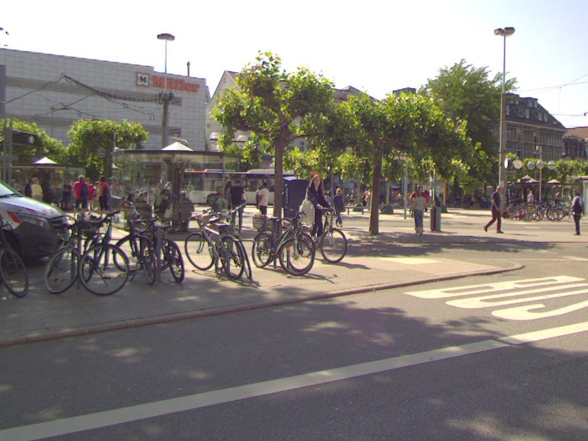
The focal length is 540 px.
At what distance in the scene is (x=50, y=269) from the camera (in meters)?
9.43

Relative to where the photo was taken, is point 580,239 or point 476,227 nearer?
point 580,239

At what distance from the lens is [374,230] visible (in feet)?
63.2

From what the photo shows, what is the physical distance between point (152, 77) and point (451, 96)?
117 ft

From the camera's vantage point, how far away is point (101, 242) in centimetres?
766

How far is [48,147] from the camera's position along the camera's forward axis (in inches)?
1541

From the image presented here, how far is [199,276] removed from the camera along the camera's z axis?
352 inches

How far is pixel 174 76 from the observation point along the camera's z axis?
220ft

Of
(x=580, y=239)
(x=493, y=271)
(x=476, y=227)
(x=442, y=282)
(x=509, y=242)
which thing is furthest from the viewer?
(x=476, y=227)

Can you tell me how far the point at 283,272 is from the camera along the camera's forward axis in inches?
373

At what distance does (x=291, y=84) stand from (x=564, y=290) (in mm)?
11376

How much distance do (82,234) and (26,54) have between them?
57.9 m

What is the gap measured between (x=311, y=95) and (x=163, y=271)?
9.26 meters

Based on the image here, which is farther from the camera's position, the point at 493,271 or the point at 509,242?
the point at 509,242

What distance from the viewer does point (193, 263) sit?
9924 millimetres

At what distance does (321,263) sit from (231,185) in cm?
923

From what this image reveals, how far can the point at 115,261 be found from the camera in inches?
372

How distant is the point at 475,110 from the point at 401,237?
1689 inches

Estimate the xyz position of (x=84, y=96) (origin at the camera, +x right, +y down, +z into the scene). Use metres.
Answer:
(-23.72, -13.53, 61.30)

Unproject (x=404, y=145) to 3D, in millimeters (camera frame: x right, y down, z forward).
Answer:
(4430, -2880, 21127)

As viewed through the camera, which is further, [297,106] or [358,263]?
[297,106]

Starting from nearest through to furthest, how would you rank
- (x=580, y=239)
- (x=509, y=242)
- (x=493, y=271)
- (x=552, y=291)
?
(x=552, y=291) < (x=493, y=271) < (x=509, y=242) < (x=580, y=239)

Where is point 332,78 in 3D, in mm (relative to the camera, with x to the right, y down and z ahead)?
(1339, -4684, 18128)
